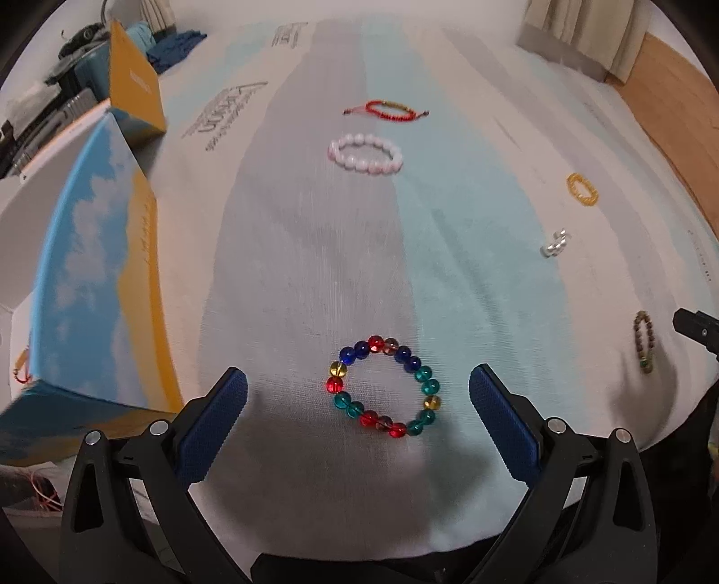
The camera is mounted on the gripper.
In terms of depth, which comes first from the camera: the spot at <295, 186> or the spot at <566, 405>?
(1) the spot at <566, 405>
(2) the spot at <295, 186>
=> 1
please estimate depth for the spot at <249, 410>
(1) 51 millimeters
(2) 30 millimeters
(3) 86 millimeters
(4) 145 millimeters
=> 4
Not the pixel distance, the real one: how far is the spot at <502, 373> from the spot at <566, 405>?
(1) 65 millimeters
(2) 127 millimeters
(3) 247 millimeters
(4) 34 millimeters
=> 1
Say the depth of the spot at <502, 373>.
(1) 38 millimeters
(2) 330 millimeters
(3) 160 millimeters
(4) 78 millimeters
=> 3
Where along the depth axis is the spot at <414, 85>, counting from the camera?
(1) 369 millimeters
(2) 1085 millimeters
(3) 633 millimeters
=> 1
